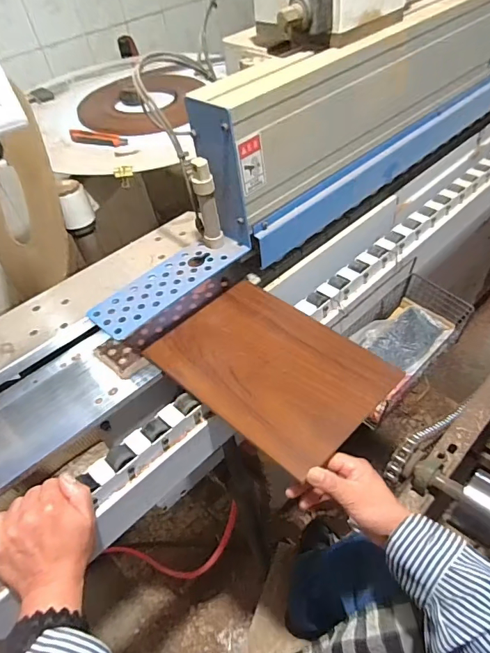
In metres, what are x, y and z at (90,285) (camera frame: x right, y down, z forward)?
(-0.231, -0.057, 0.695)

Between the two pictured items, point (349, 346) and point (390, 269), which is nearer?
point (349, 346)

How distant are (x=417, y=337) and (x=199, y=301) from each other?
0.387 meters

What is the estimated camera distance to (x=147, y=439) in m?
0.505

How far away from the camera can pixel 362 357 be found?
53.1 centimetres

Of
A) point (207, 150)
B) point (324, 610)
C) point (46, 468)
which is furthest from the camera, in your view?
point (324, 610)

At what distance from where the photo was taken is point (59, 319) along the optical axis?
0.639 metres

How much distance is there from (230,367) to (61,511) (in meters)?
0.245

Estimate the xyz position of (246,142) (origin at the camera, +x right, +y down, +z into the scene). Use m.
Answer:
(0.005, -0.216, 0.555)

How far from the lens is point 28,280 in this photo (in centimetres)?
126.9

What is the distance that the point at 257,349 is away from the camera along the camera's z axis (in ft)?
1.847

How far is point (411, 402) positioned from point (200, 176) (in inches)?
50.54

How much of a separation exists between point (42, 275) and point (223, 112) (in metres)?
0.832

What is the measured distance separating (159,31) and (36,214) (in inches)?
63.14

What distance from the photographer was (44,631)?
0.350 meters

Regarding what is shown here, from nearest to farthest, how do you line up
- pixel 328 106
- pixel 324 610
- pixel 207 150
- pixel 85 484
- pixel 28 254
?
pixel 85 484, pixel 207 150, pixel 328 106, pixel 324 610, pixel 28 254

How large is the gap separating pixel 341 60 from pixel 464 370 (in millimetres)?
1385

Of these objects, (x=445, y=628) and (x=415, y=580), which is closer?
(x=445, y=628)

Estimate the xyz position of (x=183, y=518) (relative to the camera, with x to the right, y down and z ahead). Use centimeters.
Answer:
(-20.4, 64.3, 137.7)

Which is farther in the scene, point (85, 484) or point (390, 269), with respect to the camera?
point (390, 269)

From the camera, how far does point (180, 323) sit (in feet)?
2.078

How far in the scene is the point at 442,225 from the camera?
0.795 meters

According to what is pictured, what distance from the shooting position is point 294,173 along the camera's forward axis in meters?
0.642
